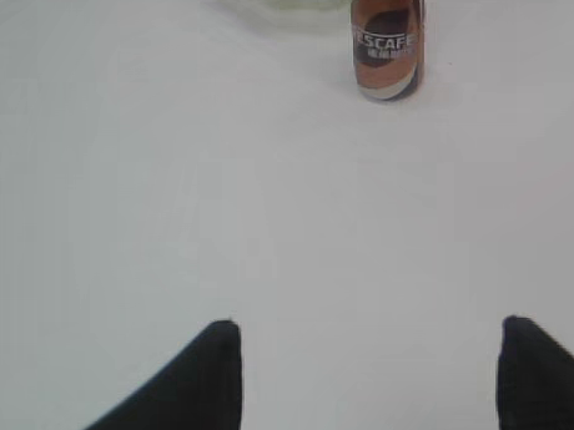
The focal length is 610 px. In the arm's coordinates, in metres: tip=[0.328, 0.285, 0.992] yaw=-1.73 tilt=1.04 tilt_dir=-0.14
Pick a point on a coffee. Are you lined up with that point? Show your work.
Coffee: pixel (387, 28)
Where the gripper would land, going straight down: below the picture
Offset right in the picture ≈ 0.012 m
Offset up in the picture ≈ 0.331 m
Picture right, in the arm's axes = (cos(yaw), sin(yaw)) = (cos(-1.73), sin(-1.73)) = (-0.159, -0.987)
Picture up, in the arm's axes = (-sin(yaw), cos(yaw)) = (0.987, -0.159)
Move = offset right * picture right + offset up * picture up = 0.012 * (-0.159, -0.987) + 0.331 * (0.987, -0.159) = (0.325, -0.064) m
Goal = tip + move = (0.328, 0.285) + (0.325, -0.064) = (0.653, 0.221) m
Length of the move = sqrt(0.325^2 + (-0.064)^2) = 0.331 m
Lined up (within 0.02 m)? 0.331 >= 0.02, so no
